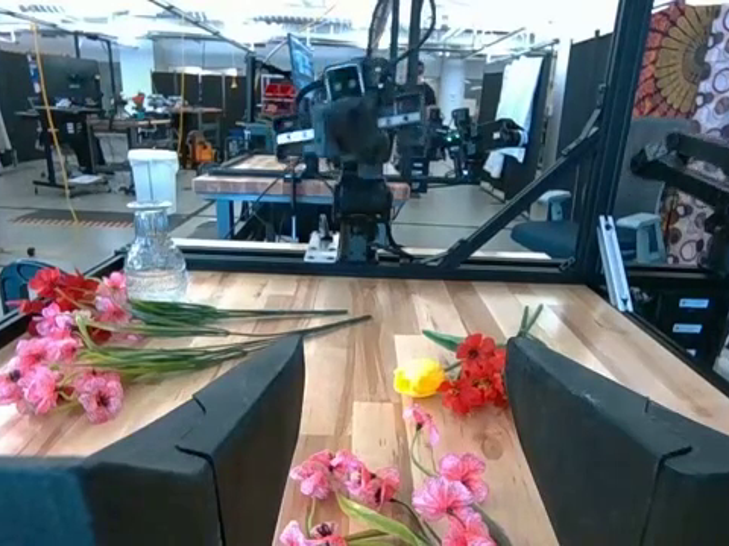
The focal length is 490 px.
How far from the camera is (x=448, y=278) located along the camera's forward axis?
2.529 feet

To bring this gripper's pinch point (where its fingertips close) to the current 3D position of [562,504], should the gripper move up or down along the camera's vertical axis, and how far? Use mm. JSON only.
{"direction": "down", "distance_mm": 19}

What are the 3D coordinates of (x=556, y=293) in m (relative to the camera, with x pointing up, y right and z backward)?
(-0.030, 0.284, -0.724)

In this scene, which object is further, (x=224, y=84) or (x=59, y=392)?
(x=224, y=84)

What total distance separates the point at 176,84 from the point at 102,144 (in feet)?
3.724

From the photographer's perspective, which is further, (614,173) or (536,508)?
(614,173)

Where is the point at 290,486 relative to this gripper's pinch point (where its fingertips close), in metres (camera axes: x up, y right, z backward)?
(-0.126, -0.061, -0.226)

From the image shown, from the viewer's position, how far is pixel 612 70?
67.8 cm

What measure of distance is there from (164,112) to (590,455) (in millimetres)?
5509

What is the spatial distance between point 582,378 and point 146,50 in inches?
224.68

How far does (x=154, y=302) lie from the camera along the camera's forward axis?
55.7 centimetres

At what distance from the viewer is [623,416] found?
0.069 metres

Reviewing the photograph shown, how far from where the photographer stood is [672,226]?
3047 millimetres

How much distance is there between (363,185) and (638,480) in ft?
2.184

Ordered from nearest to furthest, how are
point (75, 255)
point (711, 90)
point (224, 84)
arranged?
1. point (711, 90)
2. point (75, 255)
3. point (224, 84)

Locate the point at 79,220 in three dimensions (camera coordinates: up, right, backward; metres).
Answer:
(0.472, -2.563, -4.412)

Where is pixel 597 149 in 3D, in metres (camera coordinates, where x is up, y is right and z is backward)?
(0.179, 0.337, -0.709)

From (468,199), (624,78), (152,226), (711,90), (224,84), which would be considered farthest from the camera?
(224,84)

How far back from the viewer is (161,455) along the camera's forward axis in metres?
0.058

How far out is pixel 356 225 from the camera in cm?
75.2

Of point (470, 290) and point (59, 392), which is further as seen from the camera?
point (470, 290)

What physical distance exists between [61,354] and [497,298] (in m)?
0.533

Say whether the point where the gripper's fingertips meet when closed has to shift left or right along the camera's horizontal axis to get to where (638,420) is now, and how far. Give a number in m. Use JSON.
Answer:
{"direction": "right", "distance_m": 0.028}

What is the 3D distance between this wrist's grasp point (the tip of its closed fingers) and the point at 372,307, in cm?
54.4

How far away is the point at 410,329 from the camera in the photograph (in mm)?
588

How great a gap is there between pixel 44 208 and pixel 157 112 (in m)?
1.432

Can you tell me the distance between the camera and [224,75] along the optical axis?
4826 millimetres
